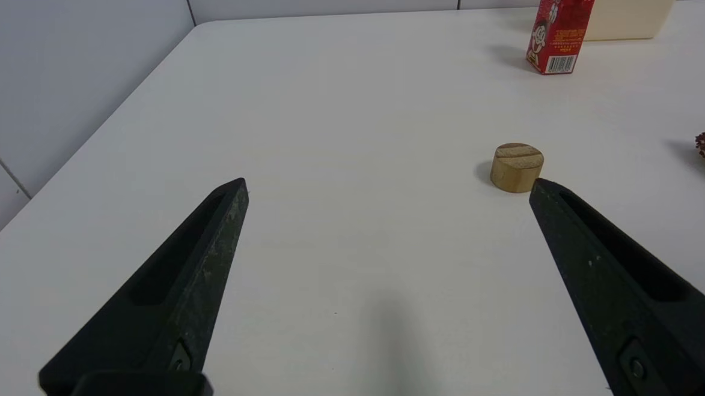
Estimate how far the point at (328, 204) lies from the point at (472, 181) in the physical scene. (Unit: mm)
Approximately 103 mm.

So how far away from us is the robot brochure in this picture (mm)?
Not visible.

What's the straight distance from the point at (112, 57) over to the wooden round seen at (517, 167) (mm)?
Approximately 407 mm.

